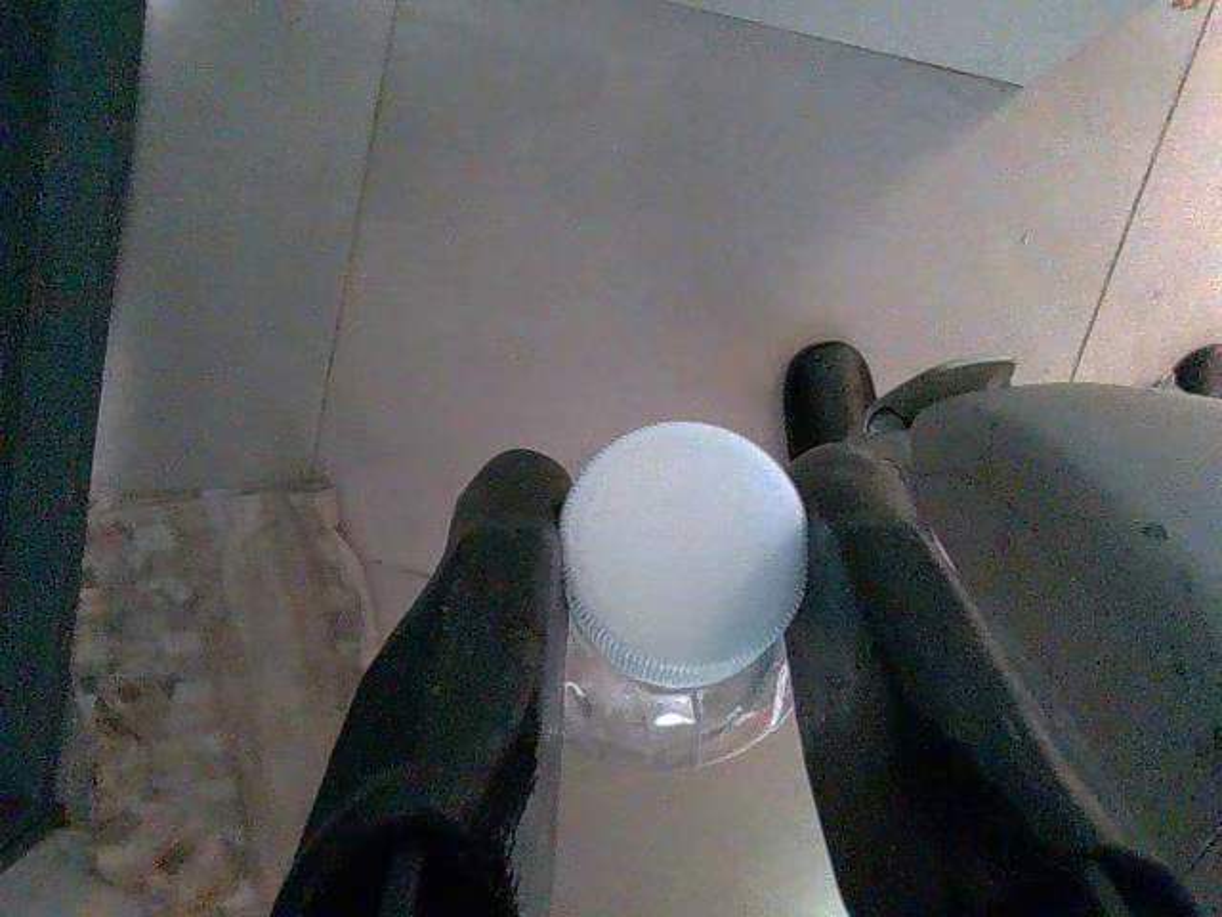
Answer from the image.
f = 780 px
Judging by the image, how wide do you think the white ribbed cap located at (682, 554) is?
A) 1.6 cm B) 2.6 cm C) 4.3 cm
B
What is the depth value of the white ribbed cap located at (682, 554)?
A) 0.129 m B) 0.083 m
B
